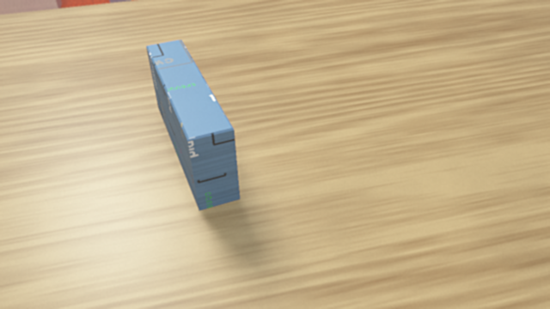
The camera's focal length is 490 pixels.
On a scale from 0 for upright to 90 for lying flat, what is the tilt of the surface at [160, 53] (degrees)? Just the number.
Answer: 90
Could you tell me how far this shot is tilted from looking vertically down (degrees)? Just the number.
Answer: 52
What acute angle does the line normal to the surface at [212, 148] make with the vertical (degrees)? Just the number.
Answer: 90
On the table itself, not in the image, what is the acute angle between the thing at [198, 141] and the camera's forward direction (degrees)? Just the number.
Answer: 21
